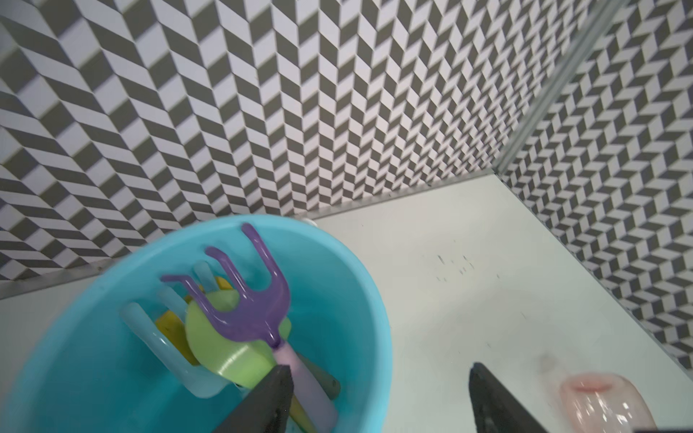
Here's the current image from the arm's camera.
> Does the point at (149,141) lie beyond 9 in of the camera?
yes
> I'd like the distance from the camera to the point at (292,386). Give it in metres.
0.093 m or so.
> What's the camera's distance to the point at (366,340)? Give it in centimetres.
I'd say 19.3 cm.
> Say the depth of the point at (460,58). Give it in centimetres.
It's 39.6 cm away.
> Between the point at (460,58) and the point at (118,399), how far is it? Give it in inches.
Best guess: 21.6 in.
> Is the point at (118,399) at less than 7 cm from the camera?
no
